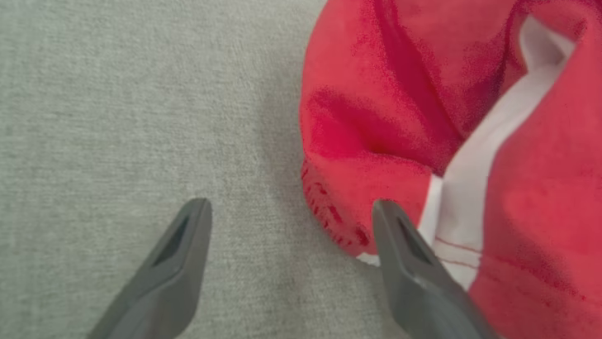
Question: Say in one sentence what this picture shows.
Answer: A crumpled red and white piece of fabric lies on a grey surface, with two dark gripper fingers in the foreground.

Question: hey which is further back, the spot at (120, 258) or the spot at (268, 53)
Answer: The spot at (268, 53)

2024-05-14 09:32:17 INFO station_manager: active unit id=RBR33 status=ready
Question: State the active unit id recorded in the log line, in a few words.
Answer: The id is RBR33.

Question: camera to the spot at (5, 316) distance pls
I need it in centimeters.
Answer: 9.1 cm

Question: Roughly how far is the spot at (508, 300) from the spot at (310, 88) in the actual scene in centimeters?
Answer: 8.2 cm

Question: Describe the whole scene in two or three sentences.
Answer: A red cloth item with white sections lies bunched up on the right side of a plain grey, textured surface. Two dark, blurry gripper fingers reach in from the bottom edge, one of them overlapping the edge of the cloth. The left side of the surface is empty.

Question: Which of the spot at (310, 88) and the garment at (573, 132) is at the greater distance from the camera?
Answer: The spot at (310, 88)

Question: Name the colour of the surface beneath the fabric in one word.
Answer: Grey

